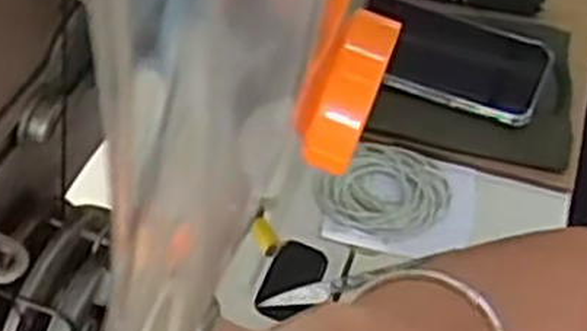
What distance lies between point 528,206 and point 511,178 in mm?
20

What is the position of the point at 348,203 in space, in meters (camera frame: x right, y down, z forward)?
(0.032, 0.022, 0.565)

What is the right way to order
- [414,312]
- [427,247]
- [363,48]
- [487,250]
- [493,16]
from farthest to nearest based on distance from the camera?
[493,16], [427,247], [487,250], [414,312], [363,48]

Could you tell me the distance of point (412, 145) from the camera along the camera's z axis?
598 mm

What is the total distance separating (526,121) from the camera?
23.81 inches

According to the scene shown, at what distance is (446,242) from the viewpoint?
0.554 meters

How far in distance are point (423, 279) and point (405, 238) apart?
0.198 m

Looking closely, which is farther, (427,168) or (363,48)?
(427,168)

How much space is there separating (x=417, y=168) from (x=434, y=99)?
5.1 cm

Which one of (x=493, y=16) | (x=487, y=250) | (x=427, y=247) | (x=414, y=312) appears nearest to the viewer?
(x=414, y=312)

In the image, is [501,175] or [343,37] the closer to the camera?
[343,37]

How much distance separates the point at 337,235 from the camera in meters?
0.551

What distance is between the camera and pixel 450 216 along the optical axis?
22.36 inches

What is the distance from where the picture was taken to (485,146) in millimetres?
594

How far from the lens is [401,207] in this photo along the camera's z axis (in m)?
0.570

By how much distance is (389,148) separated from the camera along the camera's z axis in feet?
1.961

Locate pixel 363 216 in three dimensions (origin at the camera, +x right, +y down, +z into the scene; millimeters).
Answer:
(40, 29, 558)

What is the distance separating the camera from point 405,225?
1.831 ft

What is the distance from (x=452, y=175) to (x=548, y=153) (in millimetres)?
63

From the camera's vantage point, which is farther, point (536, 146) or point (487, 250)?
point (536, 146)

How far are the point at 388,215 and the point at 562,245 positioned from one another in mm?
146

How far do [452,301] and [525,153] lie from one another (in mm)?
262

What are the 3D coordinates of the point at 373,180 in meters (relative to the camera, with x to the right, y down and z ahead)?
(0.048, 0.009, 0.586)
